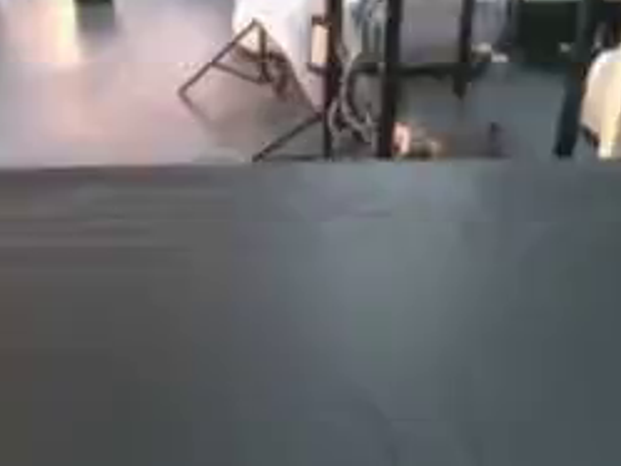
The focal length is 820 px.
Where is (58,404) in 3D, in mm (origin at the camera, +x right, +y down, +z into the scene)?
(-91, 61, 280)

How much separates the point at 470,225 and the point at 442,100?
305.7 cm

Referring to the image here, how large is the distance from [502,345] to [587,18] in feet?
6.924

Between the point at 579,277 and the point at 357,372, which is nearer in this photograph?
the point at 357,372

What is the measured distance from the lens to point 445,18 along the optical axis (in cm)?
416.5

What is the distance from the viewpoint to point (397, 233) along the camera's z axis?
40.8 centimetres

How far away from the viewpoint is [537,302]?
352 millimetres

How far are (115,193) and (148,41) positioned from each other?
13.190 feet

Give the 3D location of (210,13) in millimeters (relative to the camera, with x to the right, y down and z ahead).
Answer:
(-589, -1249, 4829)

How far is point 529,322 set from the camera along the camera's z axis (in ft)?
1.109

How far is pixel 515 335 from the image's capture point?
330 mm

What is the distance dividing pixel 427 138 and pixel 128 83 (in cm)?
146.2

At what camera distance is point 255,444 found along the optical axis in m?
0.266

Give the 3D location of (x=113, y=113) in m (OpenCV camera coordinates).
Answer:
(-0.793, -0.472, 3.268)

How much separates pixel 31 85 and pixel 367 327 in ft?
11.795

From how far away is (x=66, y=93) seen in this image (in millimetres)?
3510

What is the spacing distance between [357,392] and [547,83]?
3516 millimetres

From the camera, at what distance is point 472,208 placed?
432 millimetres

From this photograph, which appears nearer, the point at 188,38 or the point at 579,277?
the point at 579,277

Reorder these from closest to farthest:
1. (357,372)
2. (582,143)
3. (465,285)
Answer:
(357,372), (465,285), (582,143)

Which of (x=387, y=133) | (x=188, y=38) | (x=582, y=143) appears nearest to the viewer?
(x=387, y=133)

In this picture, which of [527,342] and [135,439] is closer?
[135,439]

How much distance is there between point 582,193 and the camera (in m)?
0.452
